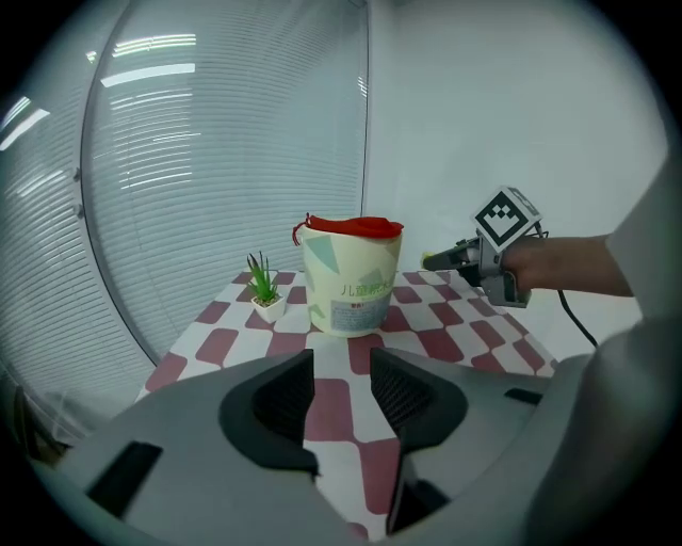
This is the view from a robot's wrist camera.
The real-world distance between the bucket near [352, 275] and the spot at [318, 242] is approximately 6.7 cm.
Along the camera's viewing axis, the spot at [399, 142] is 78.3 cm out.
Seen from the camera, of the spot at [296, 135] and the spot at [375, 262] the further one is the spot at [296, 135].
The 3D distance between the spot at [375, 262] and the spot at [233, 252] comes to 52.2 cm.
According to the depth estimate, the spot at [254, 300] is 29.9 cm from the camera.
